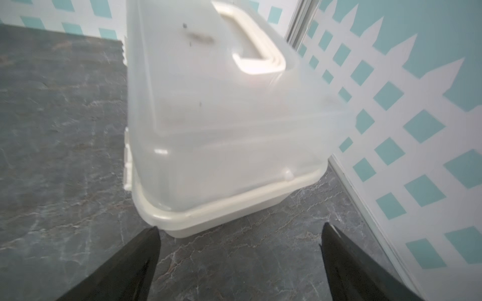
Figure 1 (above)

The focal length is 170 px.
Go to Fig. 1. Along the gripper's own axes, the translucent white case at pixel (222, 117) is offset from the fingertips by 0.3 inches left, 2.4 inches up and 0.8 inches forward.
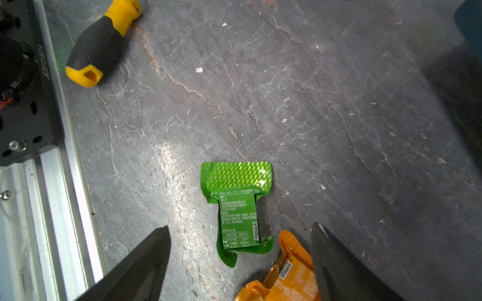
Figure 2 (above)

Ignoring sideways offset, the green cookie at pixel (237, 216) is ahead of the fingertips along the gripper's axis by 1.6 inches.
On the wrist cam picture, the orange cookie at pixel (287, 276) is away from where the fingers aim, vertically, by 2.4 inches down.
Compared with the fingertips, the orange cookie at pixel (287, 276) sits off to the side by 1.6 inches right.
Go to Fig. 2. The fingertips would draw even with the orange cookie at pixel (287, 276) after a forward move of 0.6 inches.
